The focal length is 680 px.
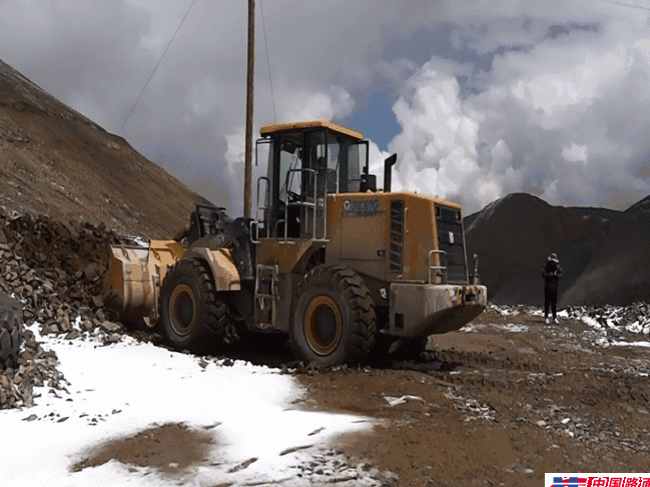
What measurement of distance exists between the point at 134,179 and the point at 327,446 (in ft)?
137

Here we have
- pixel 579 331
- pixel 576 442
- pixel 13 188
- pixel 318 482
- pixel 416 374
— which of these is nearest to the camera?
pixel 318 482

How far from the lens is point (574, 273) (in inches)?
1101

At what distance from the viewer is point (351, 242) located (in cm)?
911

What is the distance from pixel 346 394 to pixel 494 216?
86.1 feet

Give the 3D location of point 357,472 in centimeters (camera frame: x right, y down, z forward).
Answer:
(22, 160, 476)

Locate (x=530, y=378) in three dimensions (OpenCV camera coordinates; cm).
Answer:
(261, 172, 865)

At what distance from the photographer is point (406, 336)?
8450 mm

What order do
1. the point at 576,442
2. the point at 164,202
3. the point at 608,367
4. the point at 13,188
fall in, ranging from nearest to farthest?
the point at 576,442
the point at 608,367
the point at 13,188
the point at 164,202

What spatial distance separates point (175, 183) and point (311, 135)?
145 ft

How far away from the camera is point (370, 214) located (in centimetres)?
895

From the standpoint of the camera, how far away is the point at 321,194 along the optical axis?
9.33 m

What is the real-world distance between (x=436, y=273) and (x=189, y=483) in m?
4.67

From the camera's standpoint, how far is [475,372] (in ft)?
29.5

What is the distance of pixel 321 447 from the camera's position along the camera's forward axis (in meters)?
5.31

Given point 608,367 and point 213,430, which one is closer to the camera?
point 213,430

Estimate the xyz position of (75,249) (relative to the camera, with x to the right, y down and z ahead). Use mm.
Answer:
(-4271, 103, 11750)

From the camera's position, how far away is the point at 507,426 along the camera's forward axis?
20.1 feet

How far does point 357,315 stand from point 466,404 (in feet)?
6.17

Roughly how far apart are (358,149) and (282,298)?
2379 mm

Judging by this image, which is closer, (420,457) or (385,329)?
(420,457)

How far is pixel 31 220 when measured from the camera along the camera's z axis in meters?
11.7

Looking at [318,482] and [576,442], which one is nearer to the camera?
[318,482]
